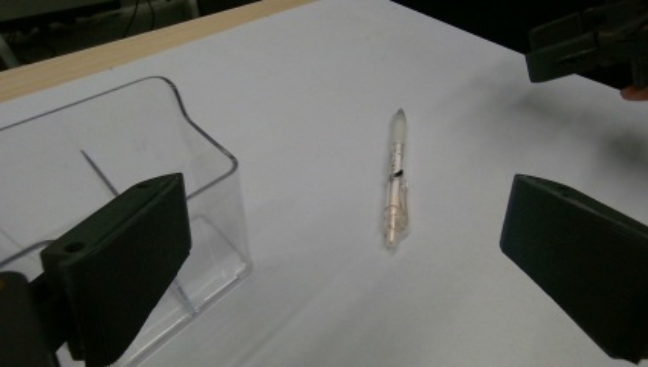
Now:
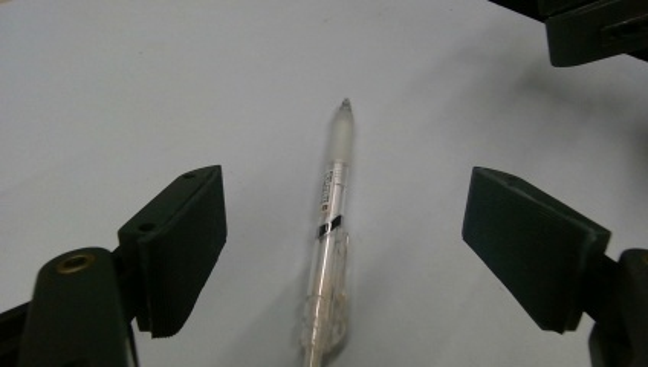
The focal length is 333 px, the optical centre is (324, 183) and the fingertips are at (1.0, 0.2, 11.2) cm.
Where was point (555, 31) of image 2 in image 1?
[531, 60]
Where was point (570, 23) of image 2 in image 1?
[538, 56]
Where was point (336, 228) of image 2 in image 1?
[399, 176]
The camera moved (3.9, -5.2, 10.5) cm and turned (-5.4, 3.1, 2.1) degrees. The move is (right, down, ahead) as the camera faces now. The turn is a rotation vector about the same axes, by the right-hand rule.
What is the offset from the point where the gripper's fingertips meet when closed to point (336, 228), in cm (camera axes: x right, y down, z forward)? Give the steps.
Same point in image 1: (399, 176)
Lens distortion: small
With the camera's turn undone = (399, 176) rotated by (5.4, -3.1, -2.1) degrees = (380, 142)
Parallax in y = 142 − 228 = -86 px
Pixels from centre = 142 − 183 = -41 px
Depth = (focal length × move down − pixels from centre × move ahead) / parallax = (333 × (-5.2) − (-41) × 10.5) / (-86) = (-1731.6 − (-430.5)) / (-86) = -1301.1 / (-86) = 15.1 cm
Right of the camera = (x − centre x) × depth / focal length = (336 − 324) × 15.1 / 333 = 0.5 cm
Down from the camera = (y − centre y) × depth / focal length = (228 − 183) × 15.1 / 333 = 2.0 cm
Offset = (right, down, depth) − fingertips = (0.5, 2.0, 15.1) − (1.0, 0.2, 11.2) = (-0.5, 1.8, 3.9) cm
Between the fingers? no
